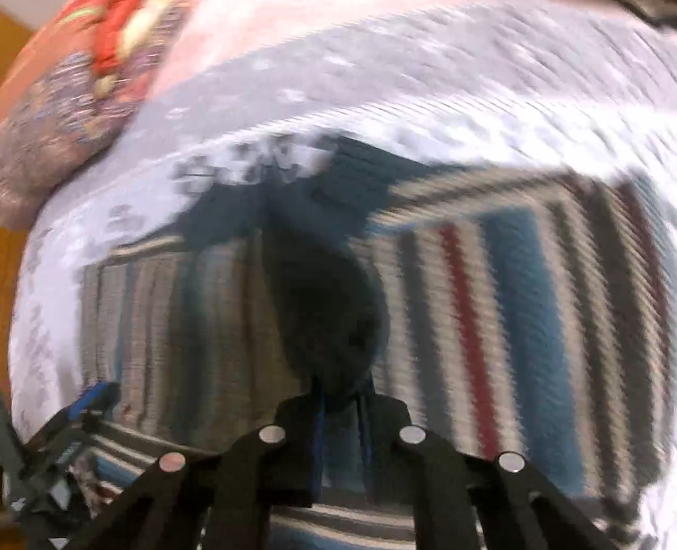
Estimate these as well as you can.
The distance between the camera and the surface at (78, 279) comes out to 0.341 m.
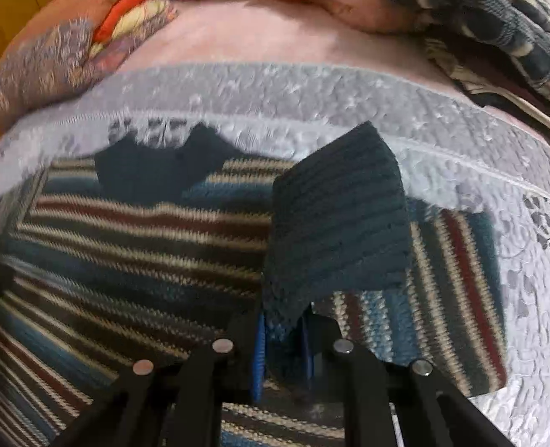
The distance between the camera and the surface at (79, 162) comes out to 0.286 m.
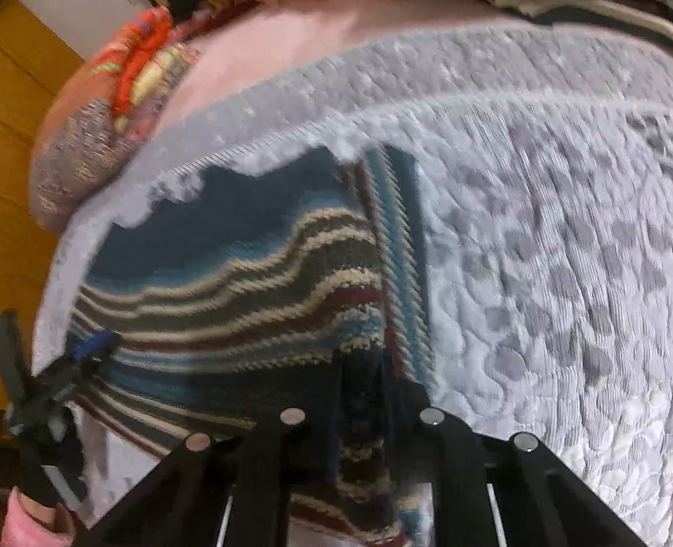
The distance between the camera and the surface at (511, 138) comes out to 0.195 m.
